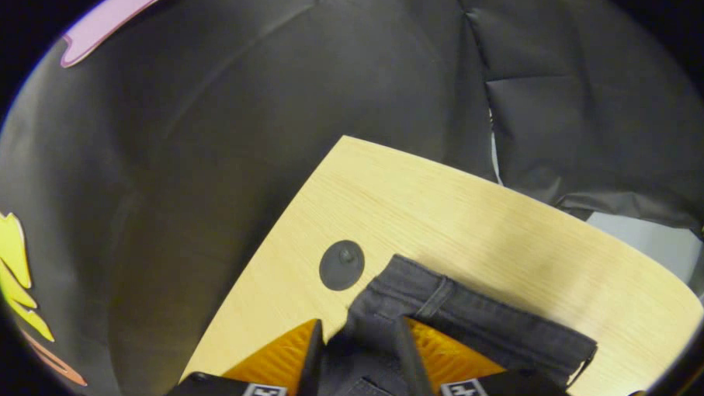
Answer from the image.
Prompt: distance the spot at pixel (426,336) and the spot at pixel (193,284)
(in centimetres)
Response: 34.5 centimetres

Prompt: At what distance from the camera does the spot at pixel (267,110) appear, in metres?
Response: 0.280 metres

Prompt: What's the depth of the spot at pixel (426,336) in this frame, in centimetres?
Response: 10.6 centimetres

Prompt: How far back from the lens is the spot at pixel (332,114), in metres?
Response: 0.335 metres

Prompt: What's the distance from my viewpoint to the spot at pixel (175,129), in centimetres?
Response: 21.6 centimetres

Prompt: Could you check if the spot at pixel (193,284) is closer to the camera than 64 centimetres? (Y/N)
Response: Y

